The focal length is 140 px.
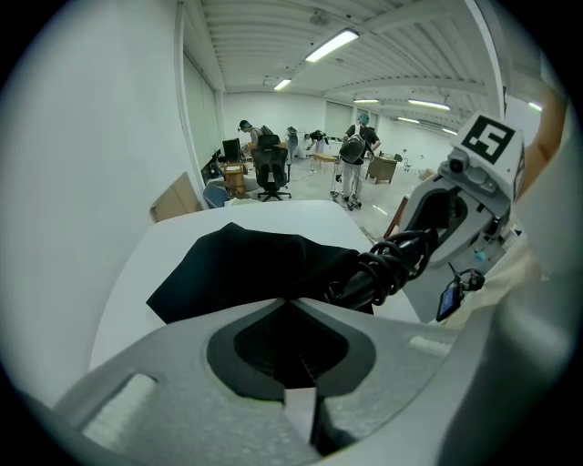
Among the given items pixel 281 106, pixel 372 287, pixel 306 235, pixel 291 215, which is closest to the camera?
pixel 372 287

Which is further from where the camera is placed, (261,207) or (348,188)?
(348,188)

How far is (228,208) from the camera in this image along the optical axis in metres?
0.387

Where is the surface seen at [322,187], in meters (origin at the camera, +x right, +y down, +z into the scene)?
(0.838, -1.025, 3.158)

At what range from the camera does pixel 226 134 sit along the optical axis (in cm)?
373.4

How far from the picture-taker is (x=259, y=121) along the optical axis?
12.434ft

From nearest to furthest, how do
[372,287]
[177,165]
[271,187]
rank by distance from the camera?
[372,287] → [177,165] → [271,187]

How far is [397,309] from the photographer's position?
16.7 centimetres

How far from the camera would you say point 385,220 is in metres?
2.163

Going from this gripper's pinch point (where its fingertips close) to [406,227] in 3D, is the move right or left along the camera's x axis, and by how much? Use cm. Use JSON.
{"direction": "right", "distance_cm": 13.3}

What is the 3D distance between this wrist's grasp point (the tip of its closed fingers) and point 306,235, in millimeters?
199

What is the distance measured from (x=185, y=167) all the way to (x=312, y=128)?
5.070 m

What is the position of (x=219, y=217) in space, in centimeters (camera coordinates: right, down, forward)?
(-18.8, -3.5, 35.9)

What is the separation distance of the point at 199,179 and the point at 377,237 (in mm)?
2364

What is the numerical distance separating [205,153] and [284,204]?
272.4 centimetres

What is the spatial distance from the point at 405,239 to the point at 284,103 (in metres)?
5.488

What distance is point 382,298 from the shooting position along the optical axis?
0.120 m

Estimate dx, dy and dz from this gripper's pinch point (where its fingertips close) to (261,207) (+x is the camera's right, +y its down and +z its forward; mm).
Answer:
(-83, -119, 281)

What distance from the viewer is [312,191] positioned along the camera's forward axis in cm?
295.8

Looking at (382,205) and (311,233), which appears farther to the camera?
(382,205)

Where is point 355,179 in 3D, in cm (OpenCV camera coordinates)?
(123.6, -91.4, 228.1)

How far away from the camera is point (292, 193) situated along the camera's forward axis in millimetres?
2868

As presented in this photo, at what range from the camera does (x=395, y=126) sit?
420.9 cm

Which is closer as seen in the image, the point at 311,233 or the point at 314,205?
the point at 311,233

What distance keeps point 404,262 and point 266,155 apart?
82.49 inches

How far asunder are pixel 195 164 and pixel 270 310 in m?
1.552
